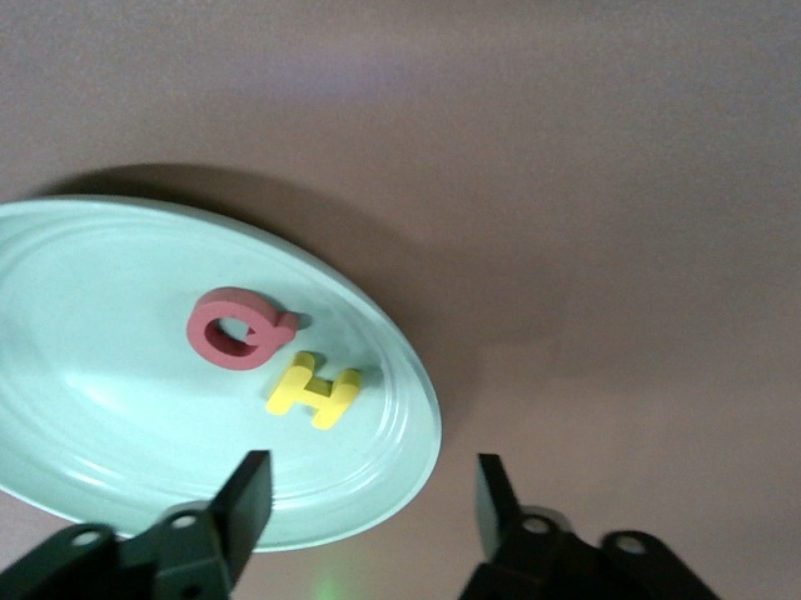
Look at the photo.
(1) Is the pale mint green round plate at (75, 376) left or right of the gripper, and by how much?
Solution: Left by 0.127 m
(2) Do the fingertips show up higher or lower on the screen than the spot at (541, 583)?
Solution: Higher
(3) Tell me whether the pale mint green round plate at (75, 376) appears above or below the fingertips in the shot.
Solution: Above
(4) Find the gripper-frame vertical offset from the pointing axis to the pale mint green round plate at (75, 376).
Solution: Up by 0.029 m
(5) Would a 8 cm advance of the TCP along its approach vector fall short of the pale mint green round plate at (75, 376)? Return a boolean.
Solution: False
